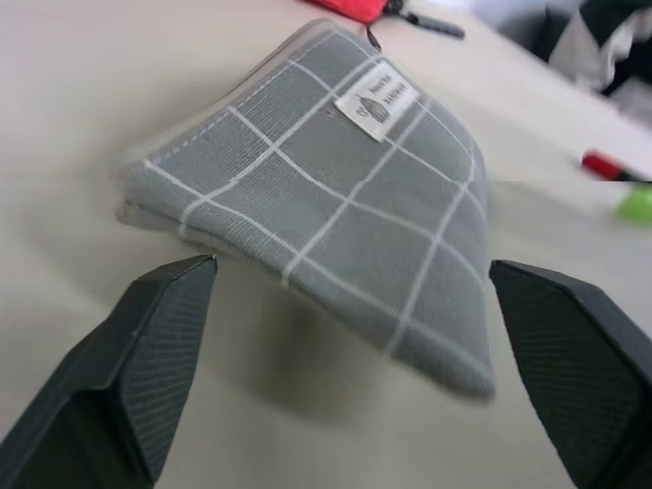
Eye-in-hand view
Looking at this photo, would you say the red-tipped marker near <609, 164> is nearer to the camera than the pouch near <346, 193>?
no

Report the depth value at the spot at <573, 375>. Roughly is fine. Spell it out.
seven centimetres

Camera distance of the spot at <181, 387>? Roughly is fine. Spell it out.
eight centimetres

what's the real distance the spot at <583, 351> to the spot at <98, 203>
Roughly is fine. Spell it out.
fourteen centimetres

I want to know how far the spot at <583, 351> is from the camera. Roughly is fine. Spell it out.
seven centimetres

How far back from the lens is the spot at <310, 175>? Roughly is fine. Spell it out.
fourteen centimetres

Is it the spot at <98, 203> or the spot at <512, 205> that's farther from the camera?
the spot at <512, 205>

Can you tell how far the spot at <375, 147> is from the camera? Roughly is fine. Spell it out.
sixteen centimetres

